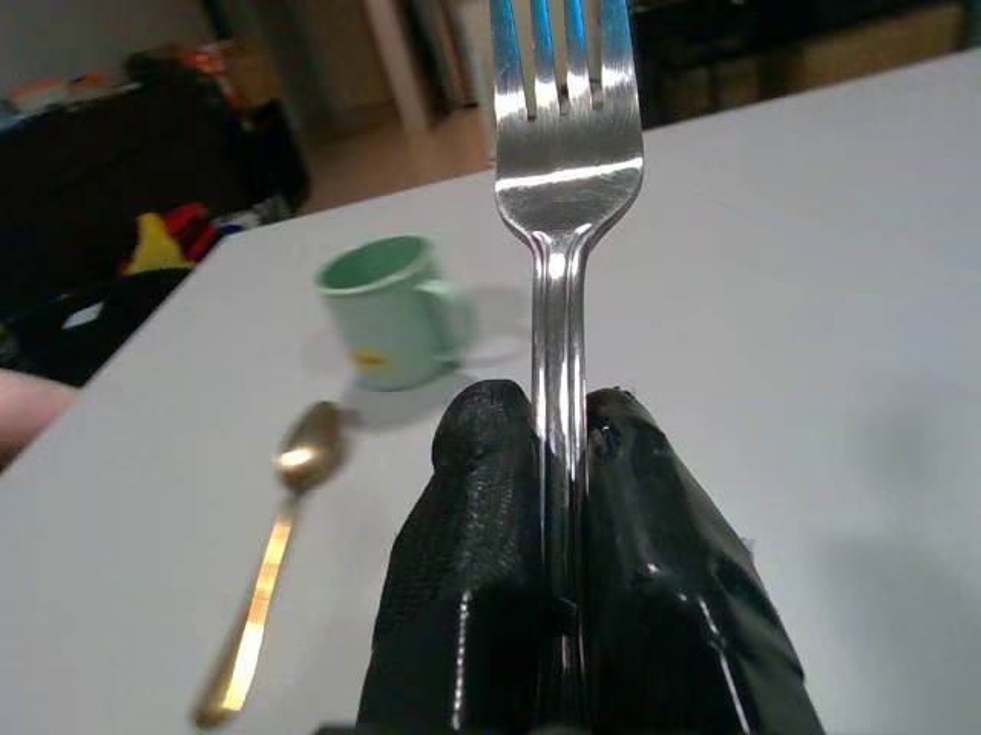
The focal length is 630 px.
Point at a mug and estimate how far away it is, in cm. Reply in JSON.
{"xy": [403, 320], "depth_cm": 37.5}
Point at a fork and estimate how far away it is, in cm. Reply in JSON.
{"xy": [570, 146], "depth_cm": 12.1}
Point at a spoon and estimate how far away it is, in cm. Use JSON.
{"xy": [308, 460], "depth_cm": 35.9}
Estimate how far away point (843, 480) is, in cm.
27.6
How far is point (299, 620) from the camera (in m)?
0.291
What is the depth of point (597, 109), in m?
0.122
